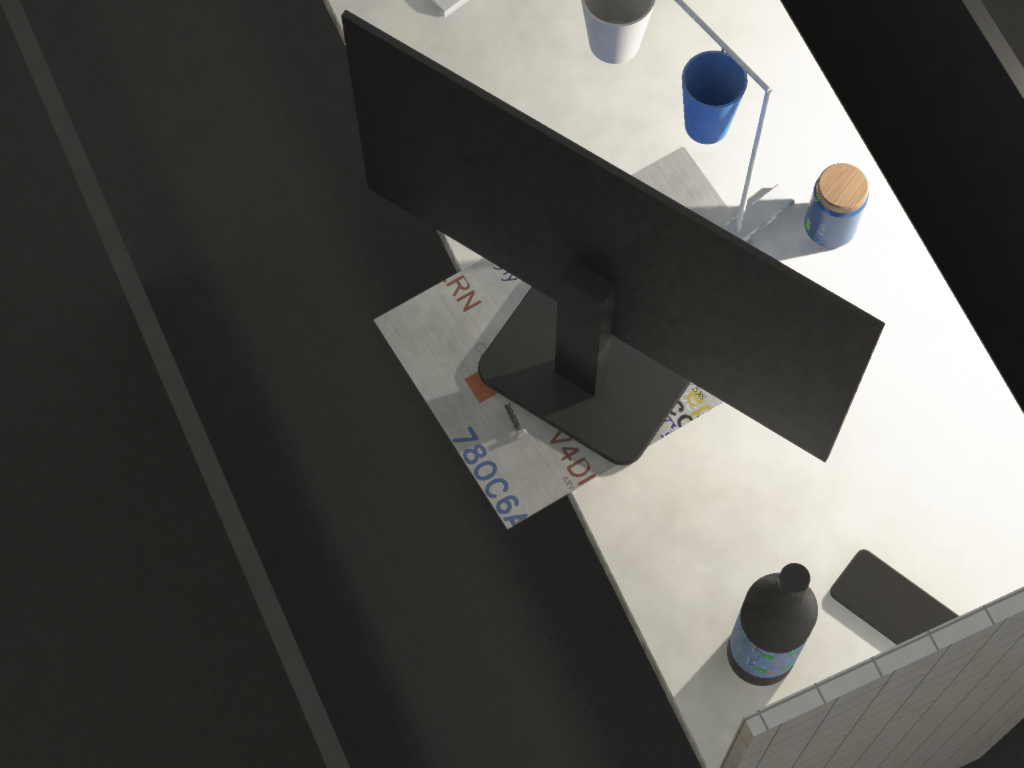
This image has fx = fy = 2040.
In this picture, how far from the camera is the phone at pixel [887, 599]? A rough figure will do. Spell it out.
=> two hundred twenty-seven centimetres
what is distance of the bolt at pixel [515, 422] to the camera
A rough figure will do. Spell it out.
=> two hundred thirty-four centimetres
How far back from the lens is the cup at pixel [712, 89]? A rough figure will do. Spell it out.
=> two hundred twenty centimetres
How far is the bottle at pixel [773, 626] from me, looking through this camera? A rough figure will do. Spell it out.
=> two hundred five centimetres
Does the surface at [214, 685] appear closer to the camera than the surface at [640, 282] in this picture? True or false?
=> false
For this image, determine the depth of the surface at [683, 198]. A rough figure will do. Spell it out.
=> two hundred forty-five centimetres
